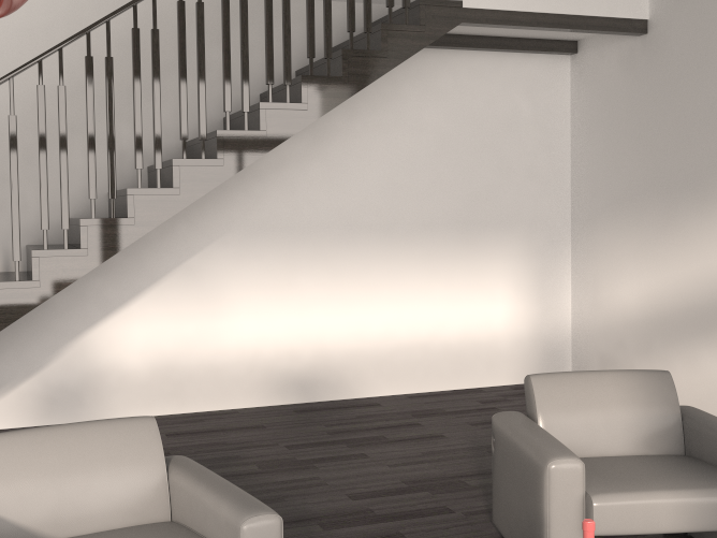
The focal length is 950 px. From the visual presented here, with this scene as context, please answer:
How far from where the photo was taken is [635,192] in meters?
7.10

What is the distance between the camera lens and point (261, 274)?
698cm

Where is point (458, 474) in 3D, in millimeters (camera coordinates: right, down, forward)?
(544, 1113, 5194)

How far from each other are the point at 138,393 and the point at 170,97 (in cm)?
210

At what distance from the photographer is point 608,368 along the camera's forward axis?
24.6ft

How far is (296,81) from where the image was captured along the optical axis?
6.06m

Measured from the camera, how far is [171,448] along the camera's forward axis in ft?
19.1

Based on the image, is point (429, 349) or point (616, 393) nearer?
point (616, 393)

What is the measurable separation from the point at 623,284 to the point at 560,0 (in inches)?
85.8

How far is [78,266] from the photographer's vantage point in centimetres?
556

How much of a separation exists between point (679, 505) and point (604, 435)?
67 centimetres

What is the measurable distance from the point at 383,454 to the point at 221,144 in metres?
2.11

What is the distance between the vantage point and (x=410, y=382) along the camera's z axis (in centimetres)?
746

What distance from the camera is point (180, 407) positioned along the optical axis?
6.82 metres

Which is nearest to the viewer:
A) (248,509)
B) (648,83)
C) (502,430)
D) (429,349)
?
(248,509)

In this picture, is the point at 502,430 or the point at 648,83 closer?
the point at 502,430

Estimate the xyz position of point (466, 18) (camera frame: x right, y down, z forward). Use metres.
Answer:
(0.72, -1.68, 6.38)

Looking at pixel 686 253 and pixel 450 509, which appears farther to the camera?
pixel 686 253

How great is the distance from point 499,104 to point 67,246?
3707 millimetres

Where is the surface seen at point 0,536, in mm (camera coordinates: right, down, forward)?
(-1141, 851, 3024)

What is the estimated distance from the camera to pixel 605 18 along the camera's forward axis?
267 inches

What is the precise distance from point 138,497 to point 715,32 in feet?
16.1

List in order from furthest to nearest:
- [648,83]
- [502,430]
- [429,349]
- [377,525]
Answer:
1. [429,349]
2. [648,83]
3. [377,525]
4. [502,430]
